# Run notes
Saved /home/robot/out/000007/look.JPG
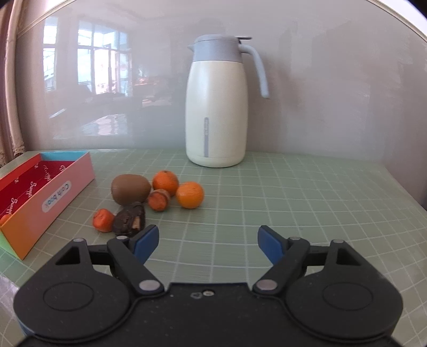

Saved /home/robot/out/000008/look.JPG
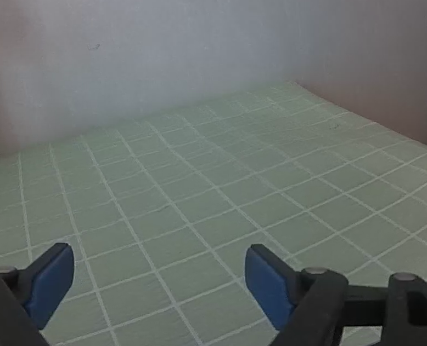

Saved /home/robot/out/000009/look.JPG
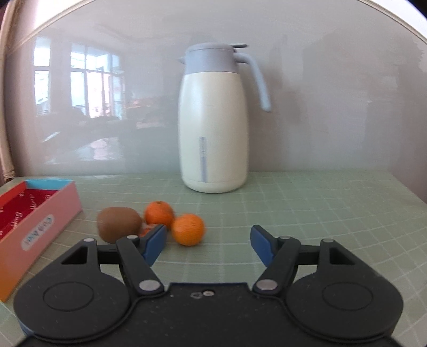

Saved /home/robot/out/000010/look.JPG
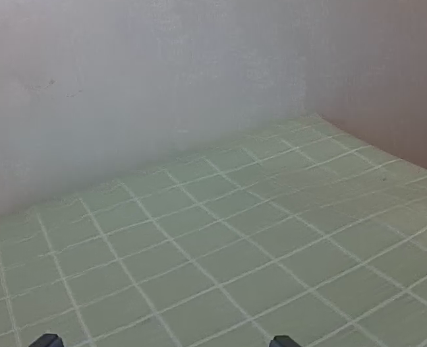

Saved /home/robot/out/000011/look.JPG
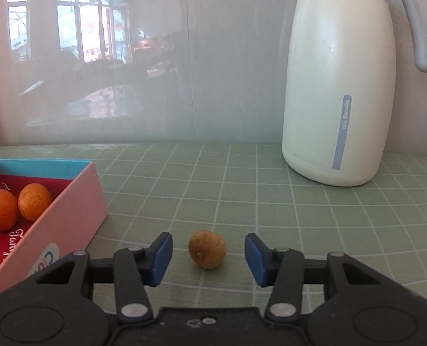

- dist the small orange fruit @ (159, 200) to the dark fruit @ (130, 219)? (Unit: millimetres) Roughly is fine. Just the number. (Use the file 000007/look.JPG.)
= 56
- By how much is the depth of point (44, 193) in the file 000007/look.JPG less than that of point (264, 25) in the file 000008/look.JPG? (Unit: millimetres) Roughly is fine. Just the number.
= 323
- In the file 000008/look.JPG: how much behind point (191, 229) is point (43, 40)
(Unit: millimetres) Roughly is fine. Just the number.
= 149
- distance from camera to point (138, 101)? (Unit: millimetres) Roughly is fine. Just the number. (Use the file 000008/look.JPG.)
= 501
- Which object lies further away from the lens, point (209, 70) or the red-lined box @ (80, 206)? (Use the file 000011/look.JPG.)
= point (209, 70)
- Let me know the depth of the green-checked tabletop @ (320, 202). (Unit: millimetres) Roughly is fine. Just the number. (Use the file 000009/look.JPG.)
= 308
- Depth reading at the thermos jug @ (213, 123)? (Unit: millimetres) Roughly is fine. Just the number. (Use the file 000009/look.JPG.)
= 314
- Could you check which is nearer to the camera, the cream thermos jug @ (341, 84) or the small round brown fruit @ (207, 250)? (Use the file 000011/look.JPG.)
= small round brown fruit
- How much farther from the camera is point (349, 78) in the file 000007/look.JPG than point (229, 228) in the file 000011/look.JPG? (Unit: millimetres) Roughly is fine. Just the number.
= 169
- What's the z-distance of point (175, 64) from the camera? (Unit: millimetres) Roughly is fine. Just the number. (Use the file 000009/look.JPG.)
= 399
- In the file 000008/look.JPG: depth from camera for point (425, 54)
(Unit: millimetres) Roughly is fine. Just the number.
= 703
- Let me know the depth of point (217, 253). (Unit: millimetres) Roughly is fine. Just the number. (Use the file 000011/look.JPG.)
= 164
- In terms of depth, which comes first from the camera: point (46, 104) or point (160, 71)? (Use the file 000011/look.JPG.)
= point (160, 71)
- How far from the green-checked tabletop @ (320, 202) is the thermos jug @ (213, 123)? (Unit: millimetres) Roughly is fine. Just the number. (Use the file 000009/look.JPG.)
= 228
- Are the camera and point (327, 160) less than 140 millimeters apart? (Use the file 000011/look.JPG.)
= No.
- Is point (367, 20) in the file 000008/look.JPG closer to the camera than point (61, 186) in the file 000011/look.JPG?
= No.
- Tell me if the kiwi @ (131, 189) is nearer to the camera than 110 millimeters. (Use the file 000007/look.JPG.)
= No.
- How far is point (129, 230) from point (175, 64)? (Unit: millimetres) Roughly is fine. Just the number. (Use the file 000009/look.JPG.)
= 373
